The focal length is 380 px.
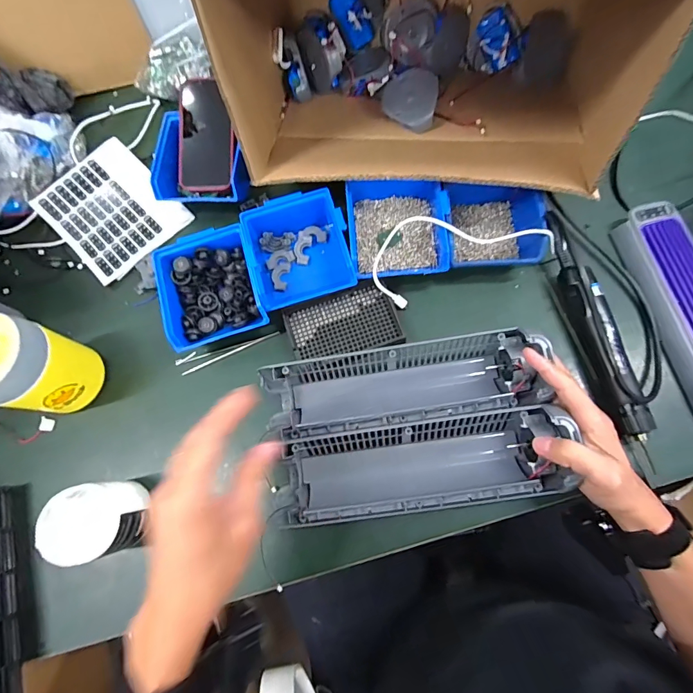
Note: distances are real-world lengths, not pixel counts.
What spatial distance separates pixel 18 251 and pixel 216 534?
0.561m

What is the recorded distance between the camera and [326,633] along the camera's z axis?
509 mm

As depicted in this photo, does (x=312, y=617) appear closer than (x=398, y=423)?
No

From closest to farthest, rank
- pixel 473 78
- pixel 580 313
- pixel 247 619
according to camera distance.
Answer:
pixel 247 619, pixel 580 313, pixel 473 78

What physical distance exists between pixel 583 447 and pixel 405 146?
1.331ft

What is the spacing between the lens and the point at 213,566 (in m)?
0.266

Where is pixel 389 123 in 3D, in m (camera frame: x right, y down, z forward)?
(0.059, -0.306, 0.523)

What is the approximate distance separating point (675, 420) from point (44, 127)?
94.1cm

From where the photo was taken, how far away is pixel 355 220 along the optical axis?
0.502 meters

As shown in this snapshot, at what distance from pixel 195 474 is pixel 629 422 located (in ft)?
1.429

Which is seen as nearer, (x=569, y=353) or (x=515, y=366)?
(x=515, y=366)

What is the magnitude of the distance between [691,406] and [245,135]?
1.942ft

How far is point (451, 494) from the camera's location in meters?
0.380

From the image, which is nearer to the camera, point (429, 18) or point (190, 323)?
point (190, 323)

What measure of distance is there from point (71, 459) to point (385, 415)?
1.343 ft

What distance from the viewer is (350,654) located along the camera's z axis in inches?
19.34

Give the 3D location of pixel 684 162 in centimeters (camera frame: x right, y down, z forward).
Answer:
(48.2, -26.3, 54.5)

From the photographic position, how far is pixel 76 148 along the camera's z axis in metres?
0.602

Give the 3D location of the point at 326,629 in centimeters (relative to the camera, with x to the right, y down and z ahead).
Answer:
(-2.7, 37.9, 51.2)

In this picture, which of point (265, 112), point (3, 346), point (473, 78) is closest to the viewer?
point (3, 346)

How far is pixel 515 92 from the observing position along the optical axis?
0.559 metres

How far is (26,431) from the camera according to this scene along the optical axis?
1.594 feet

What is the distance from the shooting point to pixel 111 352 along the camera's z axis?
517 millimetres
